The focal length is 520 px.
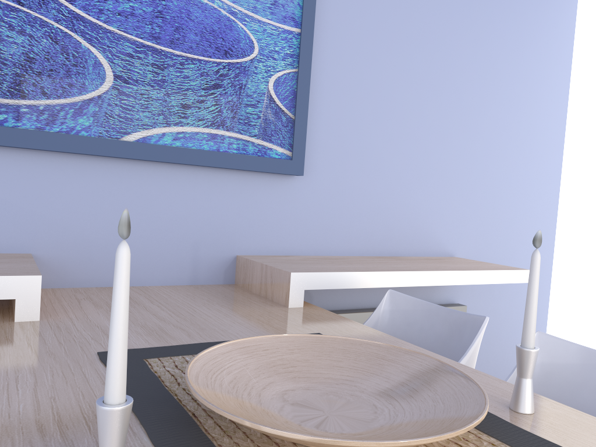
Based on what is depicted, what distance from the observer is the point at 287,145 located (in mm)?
2161

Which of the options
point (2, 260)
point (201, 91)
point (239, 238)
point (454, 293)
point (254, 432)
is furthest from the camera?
point (454, 293)

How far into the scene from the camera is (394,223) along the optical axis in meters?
2.58

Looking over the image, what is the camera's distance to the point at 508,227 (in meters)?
3.03

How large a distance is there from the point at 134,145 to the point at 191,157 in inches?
8.3

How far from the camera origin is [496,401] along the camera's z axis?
1.03m

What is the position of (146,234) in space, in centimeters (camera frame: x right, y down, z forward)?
(-58, 4, 196)

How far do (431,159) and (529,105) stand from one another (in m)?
0.84

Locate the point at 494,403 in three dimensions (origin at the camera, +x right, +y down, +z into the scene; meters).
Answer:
(0.39, 0.35, 1.02)

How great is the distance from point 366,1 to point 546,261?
1.97 meters

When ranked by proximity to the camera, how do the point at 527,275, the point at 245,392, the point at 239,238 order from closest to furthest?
the point at 245,392, the point at 239,238, the point at 527,275

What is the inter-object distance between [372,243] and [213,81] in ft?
3.57

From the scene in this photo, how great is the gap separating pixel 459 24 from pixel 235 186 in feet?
5.02

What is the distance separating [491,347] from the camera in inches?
119

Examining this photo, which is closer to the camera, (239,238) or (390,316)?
(390,316)

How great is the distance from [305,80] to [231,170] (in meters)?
0.50

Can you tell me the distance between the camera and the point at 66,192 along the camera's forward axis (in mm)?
1809

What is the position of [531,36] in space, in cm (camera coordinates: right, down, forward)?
(135, -108, 300)

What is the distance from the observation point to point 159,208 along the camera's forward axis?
1980 mm

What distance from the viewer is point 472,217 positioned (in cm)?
286

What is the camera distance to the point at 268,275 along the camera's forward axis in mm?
1908

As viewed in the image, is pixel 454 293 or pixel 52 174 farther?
pixel 454 293
